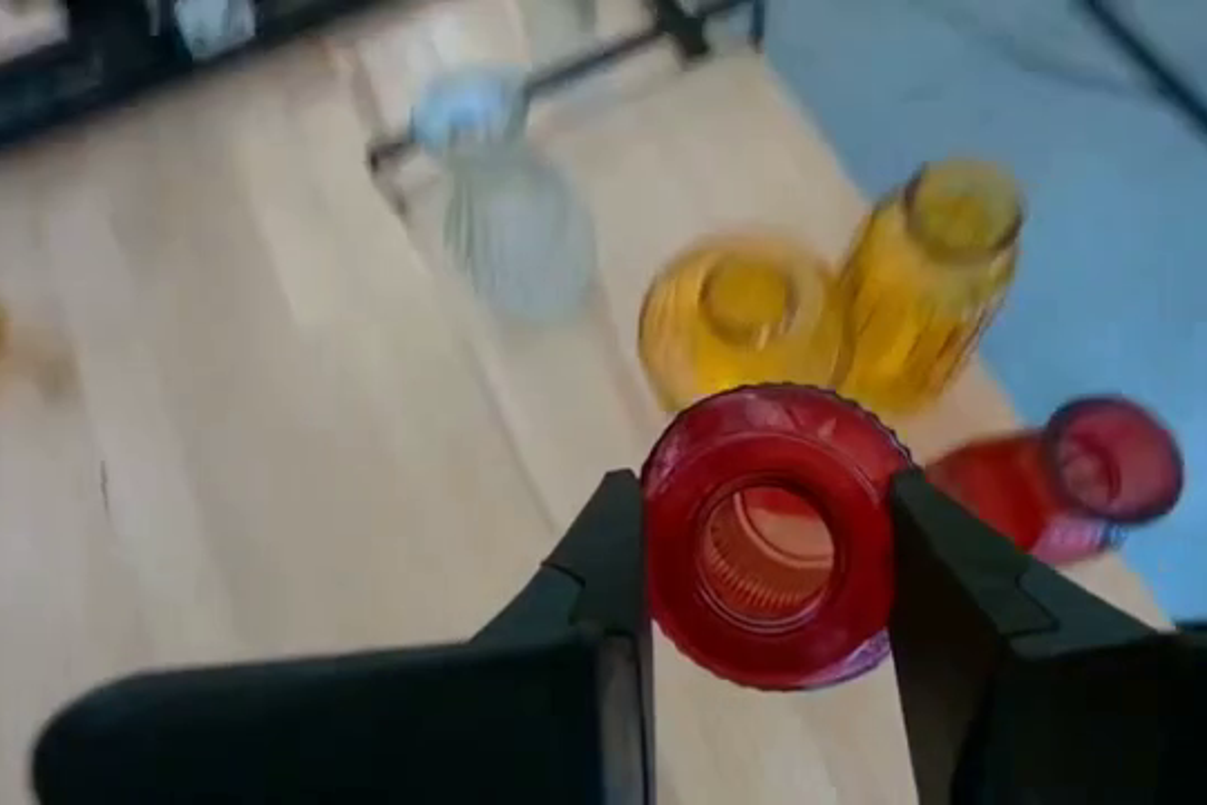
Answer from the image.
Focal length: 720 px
[INFO] viewer distance to the ribbed red vase at (770, 466): 9.2 cm.
[INFO] the ribbed red vase at (770, 466) real width: 2.8 cm.
